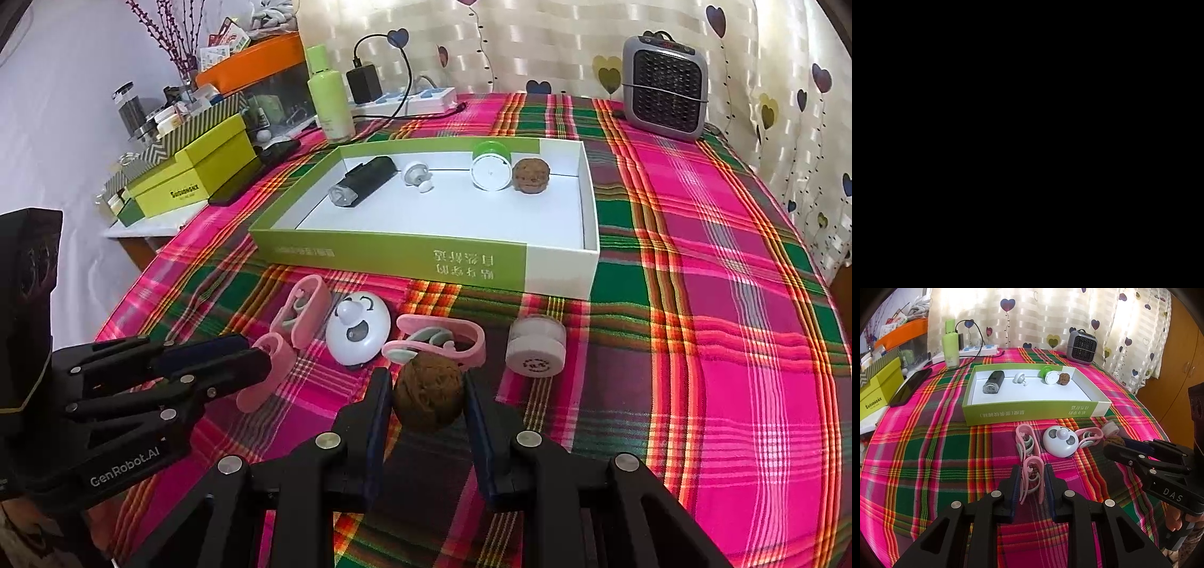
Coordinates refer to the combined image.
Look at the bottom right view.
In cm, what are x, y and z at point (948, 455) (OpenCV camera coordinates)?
(-10.3, 2.6, 13.9)

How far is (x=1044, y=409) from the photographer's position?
7.11 inches

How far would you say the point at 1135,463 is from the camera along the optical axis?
0.319ft

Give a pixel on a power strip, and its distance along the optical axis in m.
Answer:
(976, 349), 0.361 m

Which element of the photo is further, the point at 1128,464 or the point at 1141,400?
the point at 1141,400

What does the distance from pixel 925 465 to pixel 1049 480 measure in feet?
0.490

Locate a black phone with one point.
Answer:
(911, 389)

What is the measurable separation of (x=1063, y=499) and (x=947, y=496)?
117 mm

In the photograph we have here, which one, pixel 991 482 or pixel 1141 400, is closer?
pixel 991 482

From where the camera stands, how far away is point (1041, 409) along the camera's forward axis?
180 mm

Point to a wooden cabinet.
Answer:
(1178, 374)

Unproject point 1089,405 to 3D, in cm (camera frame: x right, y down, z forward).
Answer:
(9.3, -4.6, 19.6)

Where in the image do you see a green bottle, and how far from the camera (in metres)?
(951,346), 0.253 metres

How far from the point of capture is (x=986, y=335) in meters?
0.435

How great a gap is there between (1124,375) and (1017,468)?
3.381 ft

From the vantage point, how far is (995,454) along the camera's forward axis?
0.493 ft

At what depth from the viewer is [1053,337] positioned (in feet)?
1.668

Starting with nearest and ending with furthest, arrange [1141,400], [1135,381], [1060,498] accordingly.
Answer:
[1060,498], [1135,381], [1141,400]

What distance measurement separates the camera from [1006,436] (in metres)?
0.169

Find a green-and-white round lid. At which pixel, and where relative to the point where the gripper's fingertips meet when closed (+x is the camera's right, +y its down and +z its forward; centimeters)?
[1049, 376], offset (3.7, -15.5, 12.5)

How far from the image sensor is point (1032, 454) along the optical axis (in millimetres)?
152

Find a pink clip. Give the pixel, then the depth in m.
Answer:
[1040, 482], 0.130 m

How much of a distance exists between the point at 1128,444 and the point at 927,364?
63.6cm
